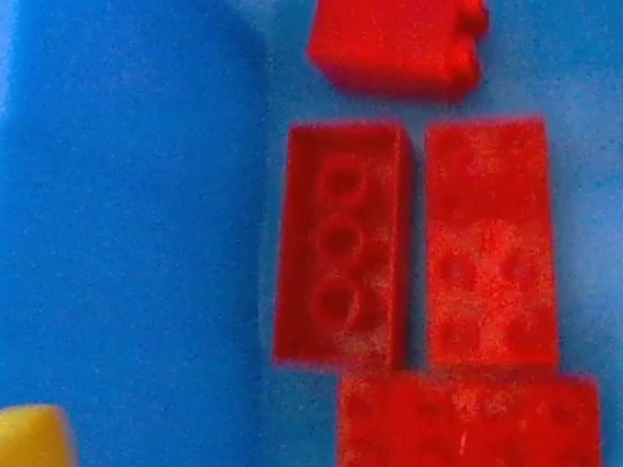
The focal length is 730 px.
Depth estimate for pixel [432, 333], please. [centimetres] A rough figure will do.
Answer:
19 centimetres
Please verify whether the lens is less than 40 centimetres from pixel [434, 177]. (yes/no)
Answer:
Yes
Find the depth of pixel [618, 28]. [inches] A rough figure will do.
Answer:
8 inches
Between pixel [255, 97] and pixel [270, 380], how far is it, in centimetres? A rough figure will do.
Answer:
8 centimetres
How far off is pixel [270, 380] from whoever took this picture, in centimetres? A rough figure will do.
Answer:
22 centimetres
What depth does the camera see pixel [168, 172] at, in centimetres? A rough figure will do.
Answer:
17 centimetres
